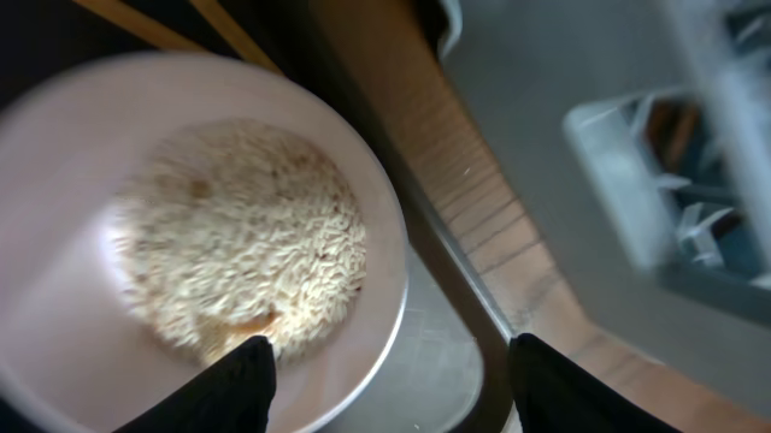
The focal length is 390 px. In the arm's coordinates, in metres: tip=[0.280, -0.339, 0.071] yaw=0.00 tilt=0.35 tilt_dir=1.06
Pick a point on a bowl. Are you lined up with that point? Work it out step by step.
Bowl: pixel (89, 372)
Where the gripper would land: (362, 288)
Gap right in the picture ~ -0.088 m
Gap up in the picture ~ -0.021 m
Picture right, in the arm's axes = (cos(yaw), sin(yaw)) = (cos(0.00), sin(0.00)) = (1.000, 0.000)
Picture up, in the arm's axes = (-sin(yaw), cos(yaw)) = (0.000, 1.000)
Move = gap right * picture right + gap up * picture up = -0.088 * (1.000, 0.000) + (-0.021) * (0.000, 1.000) = (-0.088, -0.021) m
Target = tip + move = (0.280, -0.339) + (-0.088, -0.021) = (0.192, -0.360) m
Distance to move = sqrt((-0.088)**2 + (-0.021)**2) = 0.090 m
Lined up (within 0.02 m)? 0.090 >= 0.02, so no
